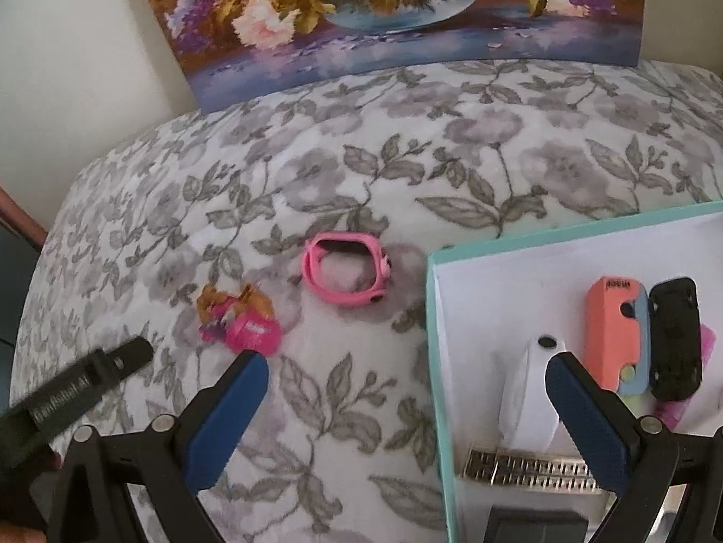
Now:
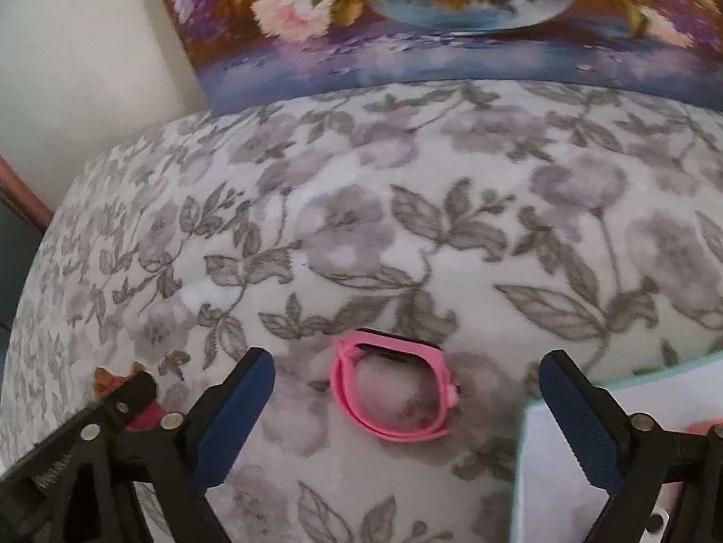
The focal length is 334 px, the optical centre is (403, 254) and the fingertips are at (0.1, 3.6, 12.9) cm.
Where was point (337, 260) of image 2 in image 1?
[306, 196]
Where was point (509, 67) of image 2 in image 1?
[434, 53]
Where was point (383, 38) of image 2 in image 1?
[335, 41]
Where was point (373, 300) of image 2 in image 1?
[331, 217]
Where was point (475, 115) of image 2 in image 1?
[407, 91]
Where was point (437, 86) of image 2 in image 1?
[379, 74]
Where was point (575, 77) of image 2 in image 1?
[488, 54]
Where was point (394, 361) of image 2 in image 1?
[347, 253]
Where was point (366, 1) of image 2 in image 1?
[320, 14]
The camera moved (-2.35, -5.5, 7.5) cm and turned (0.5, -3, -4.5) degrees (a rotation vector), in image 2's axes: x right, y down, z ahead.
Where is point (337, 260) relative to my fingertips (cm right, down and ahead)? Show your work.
In image 1: (306, 196)
Lens distortion: small
Corrected for the turn = (306, 196) rotated by (-0.5, 3, 4.5) degrees = (329, 193)
Shift in y = 193 - 260 = -67 px
Pixels from centre = 193 - 254 = -61 px
Depth = (focal length * move down - pixels from centre * move ahead) / shift = (334 * (-5.5) - (-61) * 7.5) / (-67) = (-1837 - (-457.5)) / (-67) = -1379.5 / (-67) = 20.6 cm
Right of the camera = (x - centre x) * depth / focal length = (337 - 403) * 20.6 / 334 = -4.1 cm
Down from the camera = (y - centre y) * depth / focal length = (260 - 254) * 20.6 / 334 = 0.4 cm
Offset = (right, down, depth) - fingertips = (-4.1, 0.4, 20.6) - (0.1, 3.6, 12.9) = (-4.2, -3.2, 7.7) cm
Between the fingers? no
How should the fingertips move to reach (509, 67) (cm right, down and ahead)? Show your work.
In image 1: (434, 53)
Lens distortion: too large to triangulate
Depth ≈ 24.9 cm
Right of the camera ≈ 9.3 cm
Down from the camera ≈ -16.3 cm
Offset = (right, down, depth) - fingertips = (9.3, -16.3, 24.9) - (0.1, 3.6, 12.9) = (9.2, -19.9, 12.0) cm
Between the fingers? no
